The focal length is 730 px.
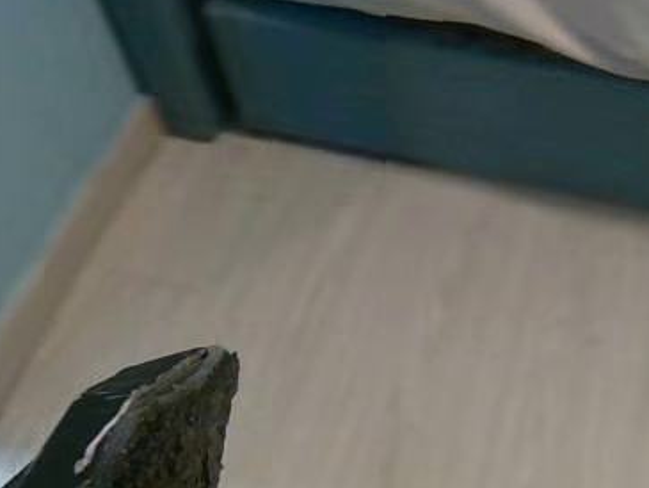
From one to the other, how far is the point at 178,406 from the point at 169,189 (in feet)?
2.868

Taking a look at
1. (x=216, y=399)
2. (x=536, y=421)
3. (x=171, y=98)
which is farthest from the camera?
(x=171, y=98)

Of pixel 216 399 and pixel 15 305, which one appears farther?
pixel 15 305

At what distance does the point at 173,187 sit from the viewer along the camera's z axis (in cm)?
93.7

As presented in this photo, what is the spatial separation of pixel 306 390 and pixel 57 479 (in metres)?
0.708

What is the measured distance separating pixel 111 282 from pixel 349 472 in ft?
1.220

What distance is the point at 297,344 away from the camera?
0.798m

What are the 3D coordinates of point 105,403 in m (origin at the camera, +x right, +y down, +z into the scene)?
(-0.024, 0.017, 0.080)

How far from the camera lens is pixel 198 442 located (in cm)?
9.2

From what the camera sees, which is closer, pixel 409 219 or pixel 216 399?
pixel 216 399

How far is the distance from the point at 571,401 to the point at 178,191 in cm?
53.5

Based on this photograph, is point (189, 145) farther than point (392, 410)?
Yes

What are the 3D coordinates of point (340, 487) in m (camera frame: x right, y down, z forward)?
(0.016, 0.237, 0.698)

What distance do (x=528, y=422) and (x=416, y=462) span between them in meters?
0.120

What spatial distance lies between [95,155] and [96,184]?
3.3 centimetres

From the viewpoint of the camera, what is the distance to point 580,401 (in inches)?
28.11

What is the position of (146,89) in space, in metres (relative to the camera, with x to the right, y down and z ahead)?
(-0.212, -0.184, 0.910)

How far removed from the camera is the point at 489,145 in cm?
81.7

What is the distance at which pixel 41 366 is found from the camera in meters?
0.835

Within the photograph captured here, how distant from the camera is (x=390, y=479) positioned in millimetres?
694

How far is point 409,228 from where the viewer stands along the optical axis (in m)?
0.859

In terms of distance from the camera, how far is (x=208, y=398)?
0.095 metres

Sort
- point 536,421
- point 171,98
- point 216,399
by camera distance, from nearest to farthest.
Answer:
point 216,399
point 536,421
point 171,98
